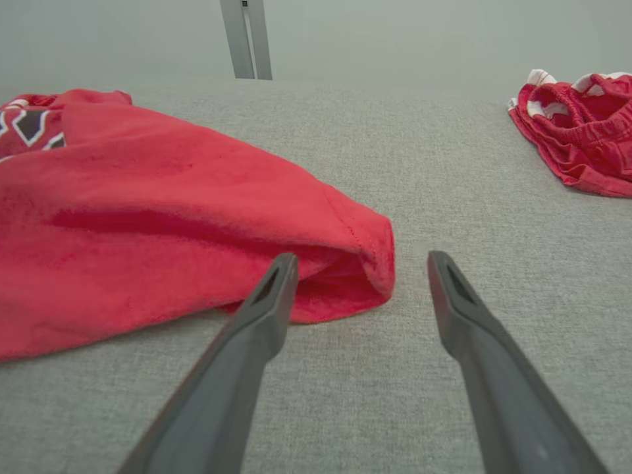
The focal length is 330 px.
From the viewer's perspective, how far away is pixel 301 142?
0.264 meters

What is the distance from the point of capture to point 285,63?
26.05 inches

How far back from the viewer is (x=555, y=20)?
53.3 centimetres

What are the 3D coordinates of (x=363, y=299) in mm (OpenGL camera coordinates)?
(23, -31, -159)

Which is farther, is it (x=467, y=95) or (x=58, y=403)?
(x=467, y=95)

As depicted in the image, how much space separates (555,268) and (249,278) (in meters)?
0.168

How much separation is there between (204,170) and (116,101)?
128 mm

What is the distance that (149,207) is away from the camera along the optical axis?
0.495 ft

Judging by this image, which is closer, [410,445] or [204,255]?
[410,445]

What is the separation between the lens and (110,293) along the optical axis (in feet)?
0.511

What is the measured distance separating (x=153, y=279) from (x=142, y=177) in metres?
0.051

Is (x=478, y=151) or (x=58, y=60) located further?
(x=58, y=60)

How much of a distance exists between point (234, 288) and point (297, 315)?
31 mm

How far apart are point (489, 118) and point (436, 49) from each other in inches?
15.28

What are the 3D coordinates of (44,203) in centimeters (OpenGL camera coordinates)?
(-12.6, 1.5, -16.0)

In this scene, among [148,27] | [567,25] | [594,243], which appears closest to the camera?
[594,243]

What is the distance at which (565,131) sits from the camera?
228 millimetres

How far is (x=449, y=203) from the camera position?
8.29 inches

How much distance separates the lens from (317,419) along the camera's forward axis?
0.431ft

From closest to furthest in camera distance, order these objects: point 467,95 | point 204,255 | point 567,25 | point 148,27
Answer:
point 204,255, point 467,95, point 567,25, point 148,27

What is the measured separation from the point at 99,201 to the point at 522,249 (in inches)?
8.76

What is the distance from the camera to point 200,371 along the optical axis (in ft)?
0.222

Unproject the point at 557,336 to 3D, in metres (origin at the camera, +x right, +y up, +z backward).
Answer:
(0.117, -0.049, -0.146)
